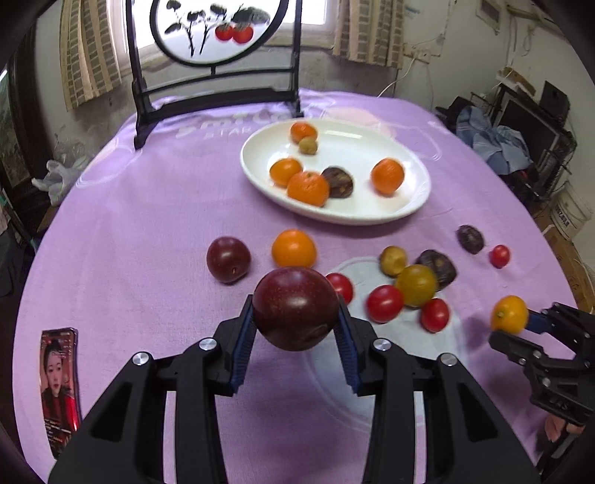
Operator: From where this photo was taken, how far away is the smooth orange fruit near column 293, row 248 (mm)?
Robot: Approximately 186 millimeters.
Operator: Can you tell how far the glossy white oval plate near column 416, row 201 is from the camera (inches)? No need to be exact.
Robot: 9 inches from the camera.
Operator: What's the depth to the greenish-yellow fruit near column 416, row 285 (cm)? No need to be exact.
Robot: I'd estimate 16 centimeters.
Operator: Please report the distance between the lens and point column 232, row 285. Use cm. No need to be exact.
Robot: About 20 centimeters from the camera.
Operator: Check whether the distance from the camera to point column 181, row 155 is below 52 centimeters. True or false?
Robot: True
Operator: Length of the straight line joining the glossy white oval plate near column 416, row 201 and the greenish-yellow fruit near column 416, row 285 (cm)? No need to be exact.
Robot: Best guess: 12 centimeters.
